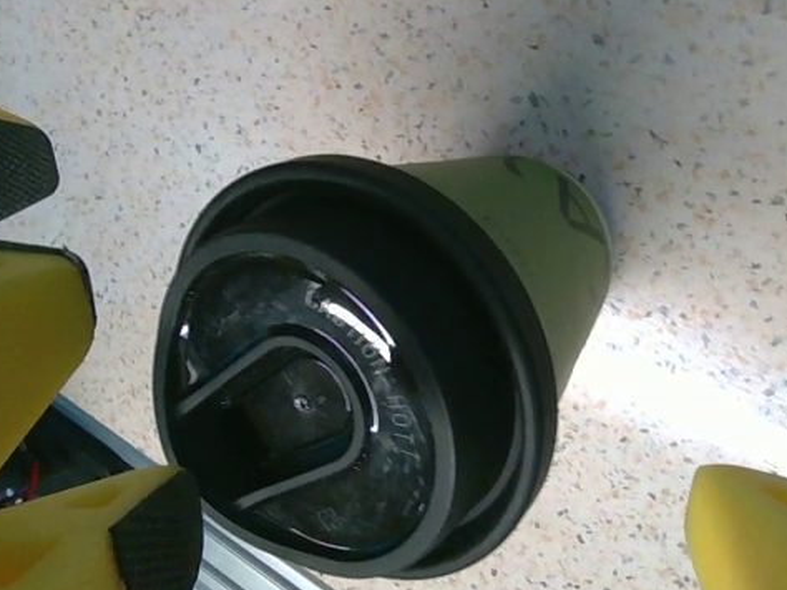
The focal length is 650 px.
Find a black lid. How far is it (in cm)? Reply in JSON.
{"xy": [344, 386], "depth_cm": 10.9}
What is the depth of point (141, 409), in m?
0.361
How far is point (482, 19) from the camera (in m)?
0.208
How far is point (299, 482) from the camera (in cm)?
12.2
